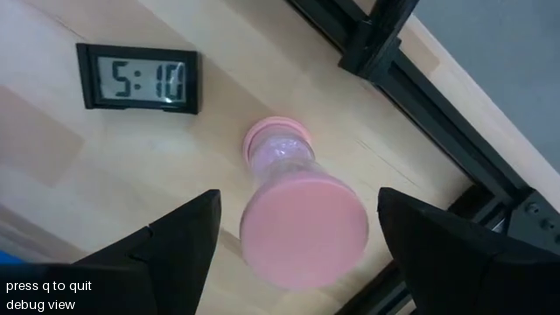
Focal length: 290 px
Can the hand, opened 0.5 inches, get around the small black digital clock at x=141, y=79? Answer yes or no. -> No
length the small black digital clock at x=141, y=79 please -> 2.5 inches
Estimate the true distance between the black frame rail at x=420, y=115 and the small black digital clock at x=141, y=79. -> 6.5 inches
